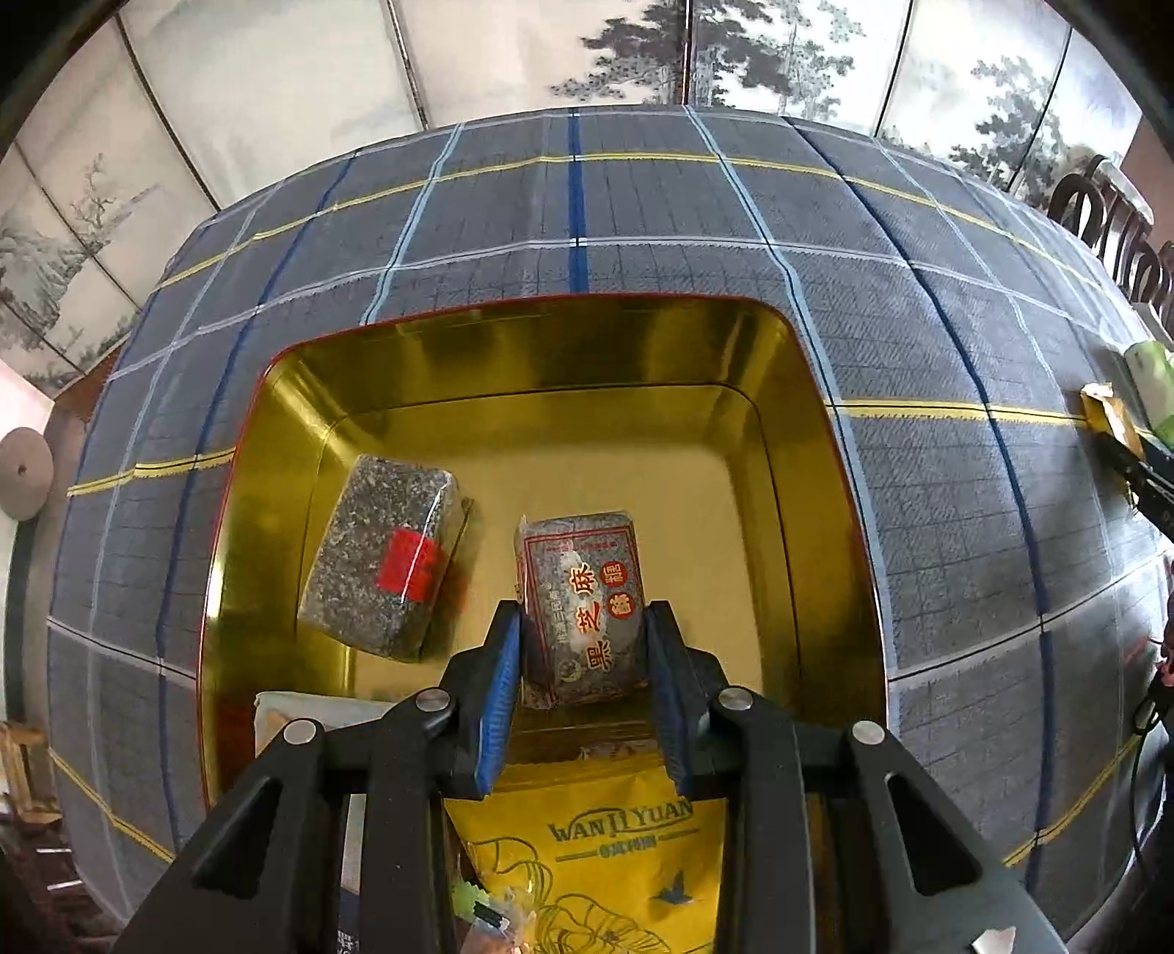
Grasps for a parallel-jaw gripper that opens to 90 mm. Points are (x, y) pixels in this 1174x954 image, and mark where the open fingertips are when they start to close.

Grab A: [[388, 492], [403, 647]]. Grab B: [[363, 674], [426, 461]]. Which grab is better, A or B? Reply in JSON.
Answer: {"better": "B", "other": "too_narrow"}

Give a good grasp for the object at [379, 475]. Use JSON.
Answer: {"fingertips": [[374, 685], [428, 455]]}

